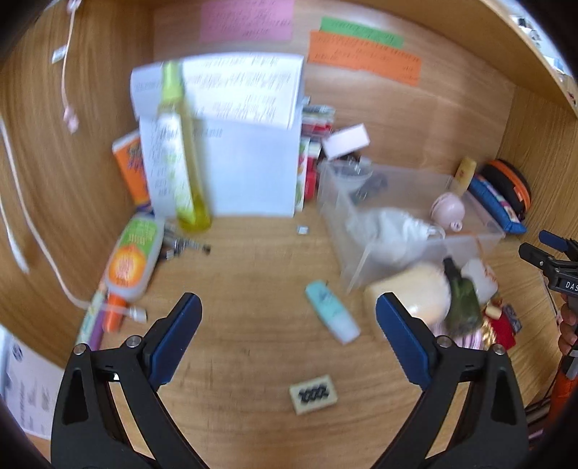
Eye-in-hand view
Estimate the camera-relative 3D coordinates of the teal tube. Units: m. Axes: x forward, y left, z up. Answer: (0.198, -0.040, -0.073)
